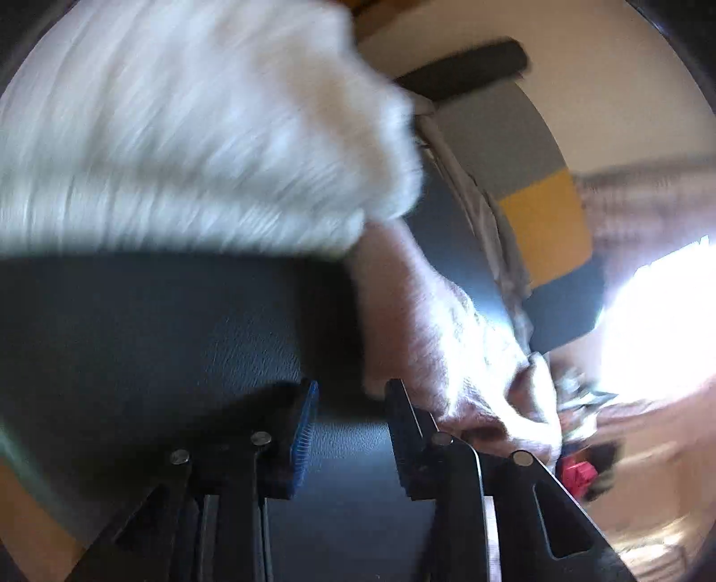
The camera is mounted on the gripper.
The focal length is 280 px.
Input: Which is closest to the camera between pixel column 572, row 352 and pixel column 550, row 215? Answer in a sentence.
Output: Of pixel column 572, row 352 and pixel column 550, row 215, nearest the camera position is pixel column 550, row 215.
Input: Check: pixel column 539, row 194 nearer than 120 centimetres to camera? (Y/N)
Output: Y.
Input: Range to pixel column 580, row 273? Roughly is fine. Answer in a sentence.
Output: Seen from the camera, pixel column 580, row 273 lies at a depth of 79 centimetres.
